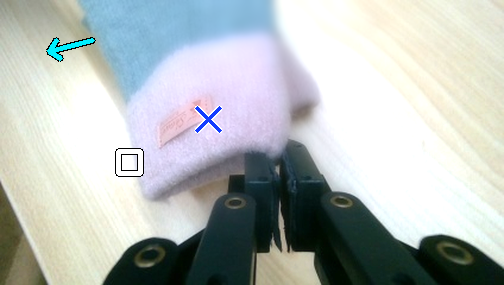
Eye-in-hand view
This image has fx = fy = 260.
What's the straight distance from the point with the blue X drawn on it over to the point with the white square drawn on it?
Approx. 8.2 centimetres
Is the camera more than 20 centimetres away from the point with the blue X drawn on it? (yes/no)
No
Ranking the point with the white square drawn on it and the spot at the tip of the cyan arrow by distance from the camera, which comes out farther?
The spot at the tip of the cyan arrow
